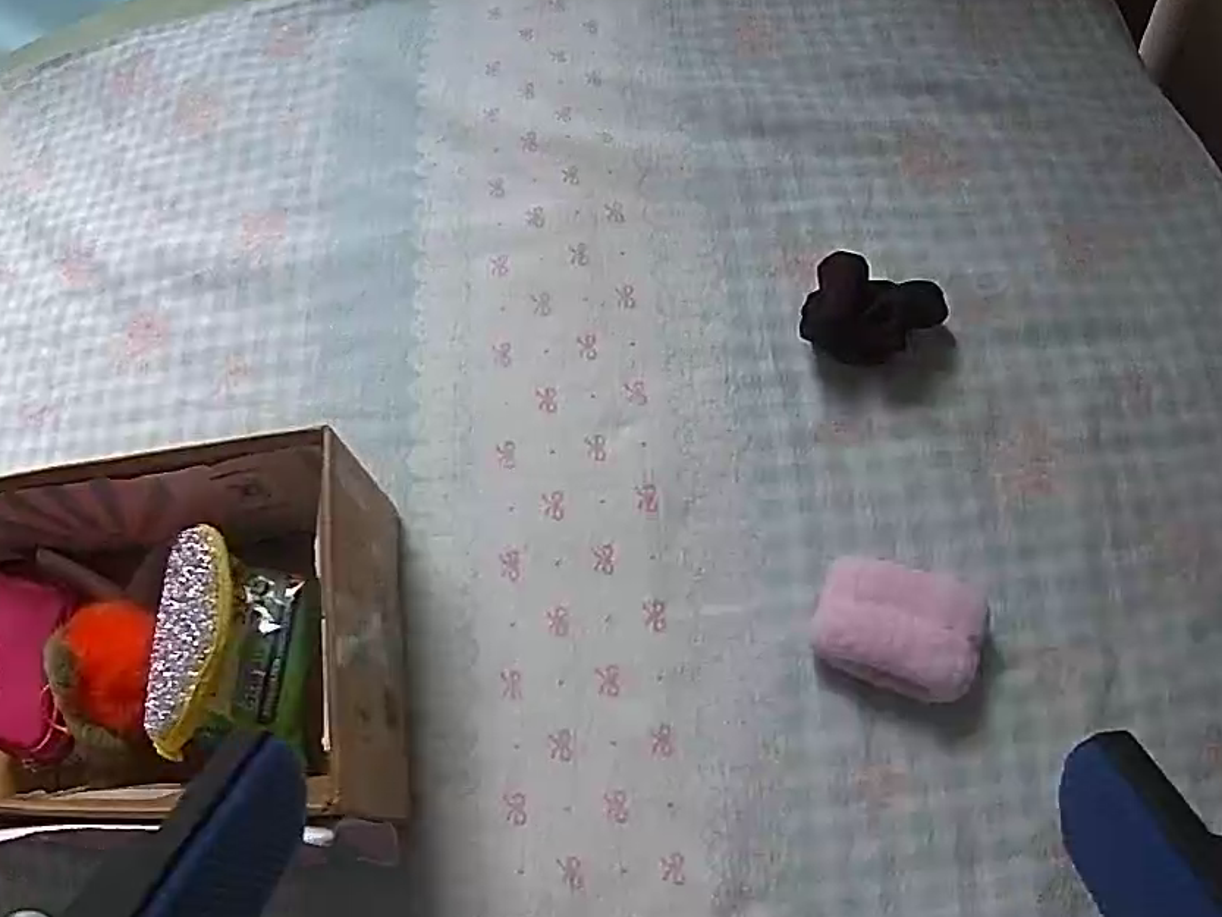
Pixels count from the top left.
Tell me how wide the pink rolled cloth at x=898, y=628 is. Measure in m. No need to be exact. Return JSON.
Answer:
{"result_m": 0.08}
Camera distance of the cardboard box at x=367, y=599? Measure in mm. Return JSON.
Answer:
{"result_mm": 380}
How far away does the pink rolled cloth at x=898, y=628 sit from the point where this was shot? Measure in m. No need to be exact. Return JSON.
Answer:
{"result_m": 0.38}
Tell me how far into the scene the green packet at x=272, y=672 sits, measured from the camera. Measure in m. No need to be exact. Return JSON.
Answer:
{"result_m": 0.39}
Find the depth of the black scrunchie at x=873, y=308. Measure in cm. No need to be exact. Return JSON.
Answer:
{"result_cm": 44}
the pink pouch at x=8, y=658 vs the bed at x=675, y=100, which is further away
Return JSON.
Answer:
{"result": "bed"}
